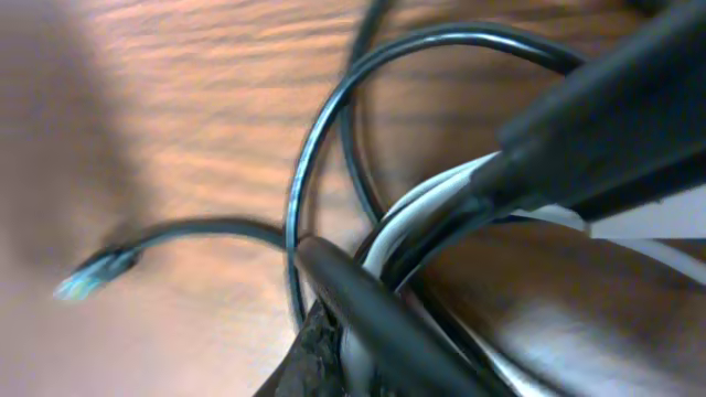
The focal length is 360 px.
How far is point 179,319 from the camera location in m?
0.15

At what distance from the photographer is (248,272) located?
0.13 metres

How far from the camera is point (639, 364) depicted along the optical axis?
3.28 inches

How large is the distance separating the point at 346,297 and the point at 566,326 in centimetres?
6.2

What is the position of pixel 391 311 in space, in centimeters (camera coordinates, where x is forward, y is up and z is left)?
(6.1, -2.0, -0.7)

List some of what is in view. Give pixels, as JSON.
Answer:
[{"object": "white cable", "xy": [398, 226]}]

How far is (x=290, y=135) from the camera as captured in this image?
11.6cm

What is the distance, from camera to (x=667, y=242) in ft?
0.26

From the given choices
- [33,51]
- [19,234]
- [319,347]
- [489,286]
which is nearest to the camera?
[319,347]

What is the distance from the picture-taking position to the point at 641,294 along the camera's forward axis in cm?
8.2

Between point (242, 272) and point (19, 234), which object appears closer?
point (242, 272)

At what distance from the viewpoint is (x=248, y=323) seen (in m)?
0.13

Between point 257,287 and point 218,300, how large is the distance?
2.0 cm

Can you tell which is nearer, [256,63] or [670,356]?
[670,356]

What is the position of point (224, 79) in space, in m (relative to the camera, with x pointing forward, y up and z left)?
(0.125, 0.041, 0.044)

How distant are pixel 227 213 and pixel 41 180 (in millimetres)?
120

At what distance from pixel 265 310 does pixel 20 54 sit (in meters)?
0.18

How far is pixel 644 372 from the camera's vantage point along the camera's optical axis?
0.273 ft
